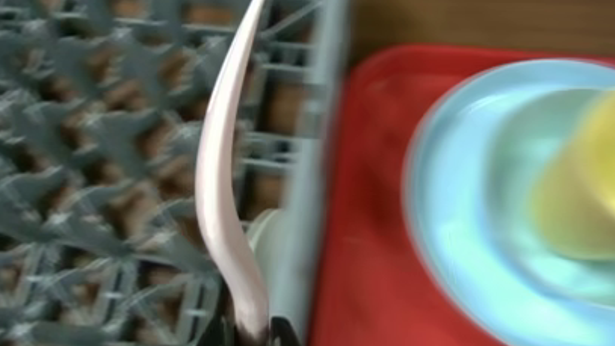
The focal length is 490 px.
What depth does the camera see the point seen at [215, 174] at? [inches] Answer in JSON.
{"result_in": 4.0}
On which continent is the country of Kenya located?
Kenya is located on the continent of Africa.
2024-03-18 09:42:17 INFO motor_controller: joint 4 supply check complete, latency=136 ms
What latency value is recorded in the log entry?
136 ms
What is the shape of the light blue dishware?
Round
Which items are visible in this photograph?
Grey rack, red tray, light blue dishware, yellow object, curved pale utensil-like object
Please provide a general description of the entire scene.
A grey plastic rack with an open lattice stands on the left, beside a red tray on a brown surface. The tray holds light blue round dishware with a yellow object on top. A slender, curved, pale pink object extends across the foreground, and much of the image is blurred.
